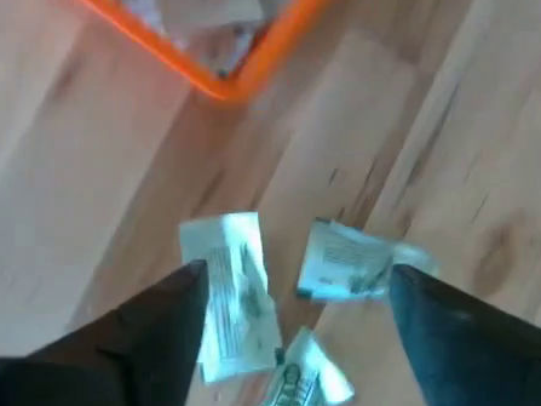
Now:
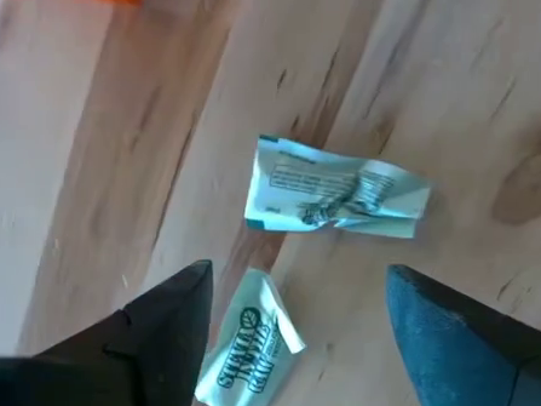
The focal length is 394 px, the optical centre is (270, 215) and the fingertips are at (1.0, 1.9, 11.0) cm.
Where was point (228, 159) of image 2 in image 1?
[284, 236]
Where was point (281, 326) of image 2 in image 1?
[322, 380]
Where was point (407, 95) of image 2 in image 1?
[421, 199]
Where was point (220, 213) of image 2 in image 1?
[275, 283]
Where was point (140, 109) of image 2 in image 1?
[204, 186]
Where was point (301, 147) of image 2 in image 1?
[348, 230]
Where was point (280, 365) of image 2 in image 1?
out of view
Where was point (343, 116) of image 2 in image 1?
[376, 211]
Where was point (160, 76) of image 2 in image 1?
[225, 159]
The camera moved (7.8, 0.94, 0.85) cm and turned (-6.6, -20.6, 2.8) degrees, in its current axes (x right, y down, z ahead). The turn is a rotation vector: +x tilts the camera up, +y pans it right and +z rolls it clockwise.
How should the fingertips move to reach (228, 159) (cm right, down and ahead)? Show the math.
In image 1: (284, 236)
Lens distortion: small
Without the rotation = (284, 236) rotated by (6.6, 20.6, -2.8) degrees = (434, 185)
Shift in x = 434 - 228 = 206 px
Pixels from centre = 434 - 270 = 164 px
Depth = (focal length * move right - pixels from centre * move ahead) / shift = (394 * 7.8 - 164 * 0.85) / 206 = (3073.2 - 139.4) / 206 = 2933.8 / 206 = 14.2 cm
Right of the camera = (x - centre x) * depth / focal length = (228 - 270) * 14.2 / 394 = -1.5 cm
Down from the camera = (y - centre y) * depth / focal length = (159 - 215) * 14.2 / 394 = -2.0 cm
From the fingertips = (right, down, depth) - fingertips = (-1.5, -2.0, 14.2) - (1.0, 1.9, 11.0) = (-2.5, -3.9, 3.2) cm
Between the fingers? no
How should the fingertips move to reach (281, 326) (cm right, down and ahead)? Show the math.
In image 1: (322, 380)
Lens distortion: small
Without the rotation = (322, 380) rotated by (6.6, 20.6, -2.8) degrees = (483, 339)
Shift in x = 483 - 281 = 202 px
Pixels from centre = 483 - 270 = 213 px
Depth = (focal length * move right - pixels from centre * move ahead) / shift = (394 * 7.8 - 213 * 0.85) / 202 = (3073.2 - 181.05) / 202 = 2892.15 / 202 = 14.3 cm
Right of the camera = (x - centre x) * depth / focal length = (281 - 270) * 14.3 / 394 = 0.4 cm
Down from the camera = (y - centre y) * depth / focal length = (326 - 215) * 14.3 / 394 = 4.0 cm
From the fingertips = (right, down, depth) - fingertips = (0.4, 4.0, 14.3) - (1.0, 1.9, 11.0) = (-0.6, 2.1, 3.3) cm
Between the fingers? no
